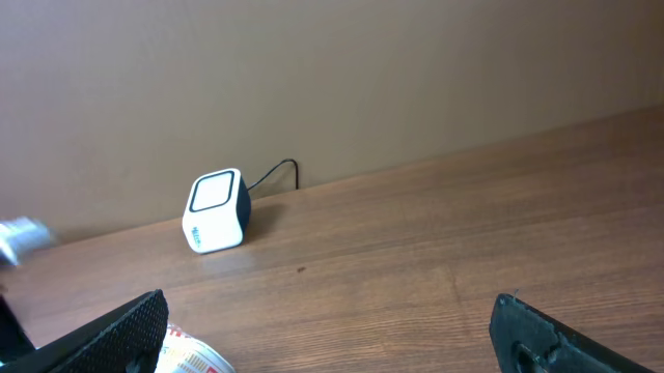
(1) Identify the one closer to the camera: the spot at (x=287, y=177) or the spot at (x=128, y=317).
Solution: The spot at (x=128, y=317)
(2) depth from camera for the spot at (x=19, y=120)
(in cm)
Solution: Approx. 62.1 cm
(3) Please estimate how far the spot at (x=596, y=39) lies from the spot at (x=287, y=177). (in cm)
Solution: Approx. 55.9 cm
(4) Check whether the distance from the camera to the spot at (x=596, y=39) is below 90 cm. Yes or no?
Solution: Yes
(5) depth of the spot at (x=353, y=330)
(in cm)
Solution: Approx. 32.0 cm
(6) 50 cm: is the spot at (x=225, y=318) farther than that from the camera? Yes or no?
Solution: No
